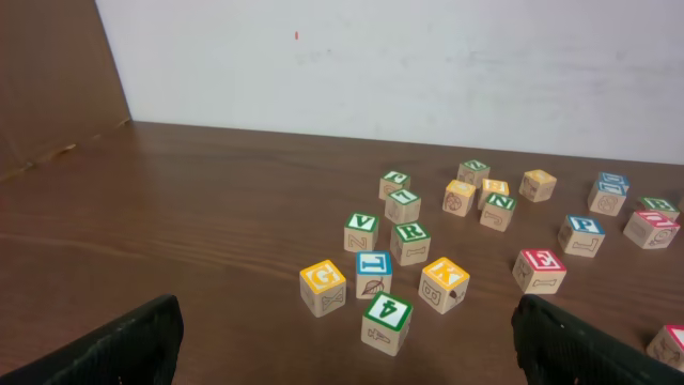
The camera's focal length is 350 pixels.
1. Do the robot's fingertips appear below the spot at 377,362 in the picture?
No
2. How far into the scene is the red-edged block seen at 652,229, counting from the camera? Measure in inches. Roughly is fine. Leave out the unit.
14
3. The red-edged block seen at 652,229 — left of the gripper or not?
No
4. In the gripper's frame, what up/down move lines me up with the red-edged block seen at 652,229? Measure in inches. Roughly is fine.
5 down
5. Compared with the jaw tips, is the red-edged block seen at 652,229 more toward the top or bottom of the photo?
Top
